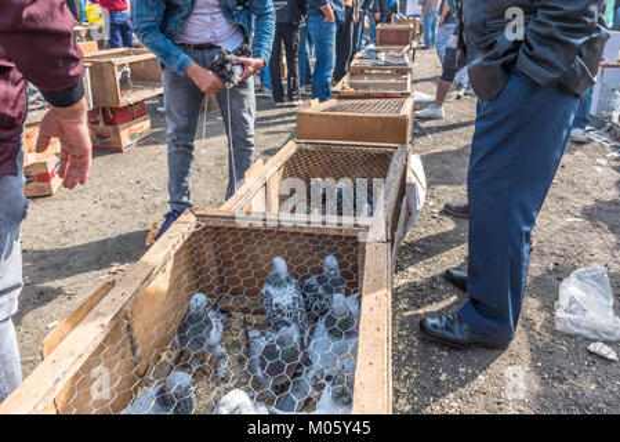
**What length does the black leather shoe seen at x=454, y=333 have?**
around 32 cm

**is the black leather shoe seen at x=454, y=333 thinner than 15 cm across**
yes

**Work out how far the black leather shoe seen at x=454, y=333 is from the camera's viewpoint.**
around 219 cm

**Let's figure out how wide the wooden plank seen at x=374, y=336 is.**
around 8 cm

